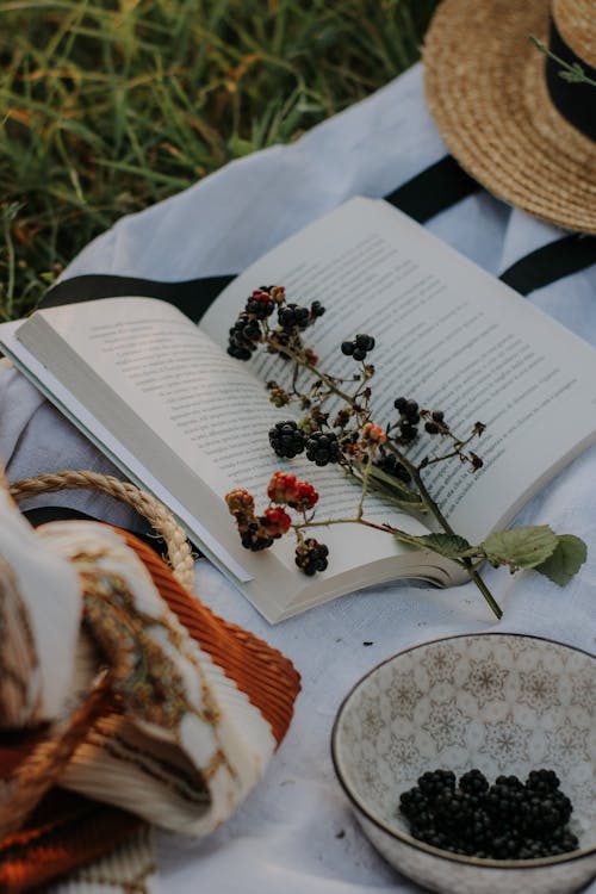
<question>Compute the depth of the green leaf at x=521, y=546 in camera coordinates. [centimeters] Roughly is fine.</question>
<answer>82 centimeters</answer>
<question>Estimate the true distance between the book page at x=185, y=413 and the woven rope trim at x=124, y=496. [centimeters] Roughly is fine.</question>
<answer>7 centimeters</answer>
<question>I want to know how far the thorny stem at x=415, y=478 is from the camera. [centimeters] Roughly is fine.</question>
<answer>87 centimeters</answer>
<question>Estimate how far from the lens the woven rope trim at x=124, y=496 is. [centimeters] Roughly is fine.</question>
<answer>83 centimeters</answer>
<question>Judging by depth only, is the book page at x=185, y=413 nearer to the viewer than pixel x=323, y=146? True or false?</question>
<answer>True</answer>
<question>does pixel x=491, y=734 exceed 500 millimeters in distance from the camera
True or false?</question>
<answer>True</answer>
